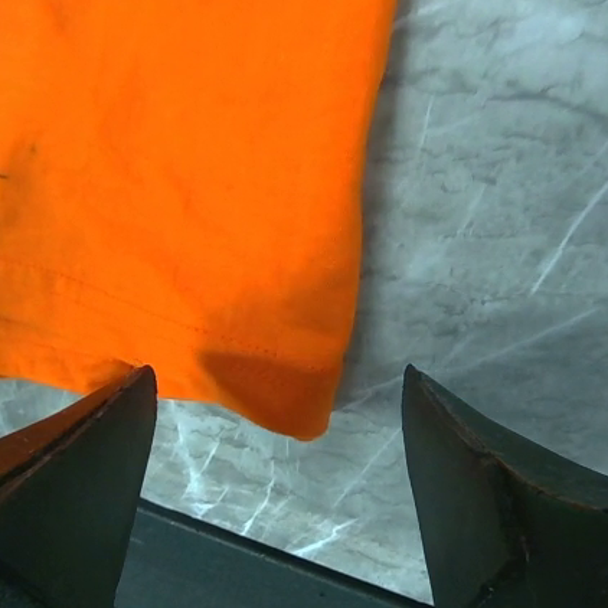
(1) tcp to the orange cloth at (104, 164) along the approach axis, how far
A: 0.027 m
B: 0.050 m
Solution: B
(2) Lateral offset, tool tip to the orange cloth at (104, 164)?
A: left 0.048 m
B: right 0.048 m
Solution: A
